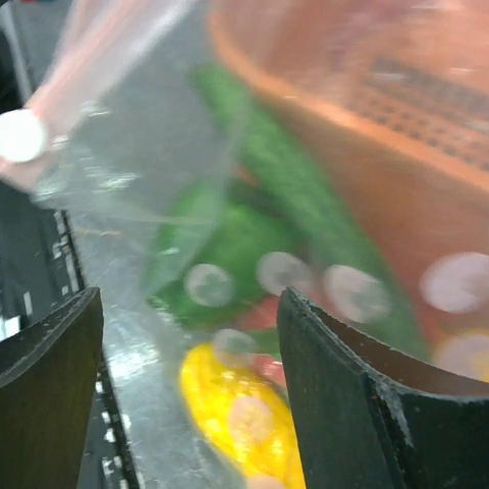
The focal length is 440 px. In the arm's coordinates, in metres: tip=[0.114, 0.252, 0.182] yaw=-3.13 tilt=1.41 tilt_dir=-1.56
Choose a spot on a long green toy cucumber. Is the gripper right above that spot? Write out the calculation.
Long green toy cucumber: at (278, 162)
Where the gripper would land: (201, 381)
Gap right in the image ≈ 0.042 m
Gap up in the image ≈ 0.084 m
Image right, in the arm's axes = (cos(yaw), sin(yaw)) = (cos(-3.13), sin(-3.13)) = (-1.000, -0.012)
Image up, in the arm's axes = (-sin(yaw), cos(yaw)) = (0.012, -1.000)
Move = gap right * image right + gap up * image up = 0.042 * (-1.000, -0.012) + 0.084 * (0.012, -1.000) = (-0.041, -0.085) m
Goal = tip + move = (0.114, 0.252) + (-0.041, -0.085) = (0.073, 0.167) m
Length of the move = sqrt((-0.041)^2 + (-0.085)^2) = 0.094 m
Lined up (within 0.02 m)? 0.094 >= 0.02, so no
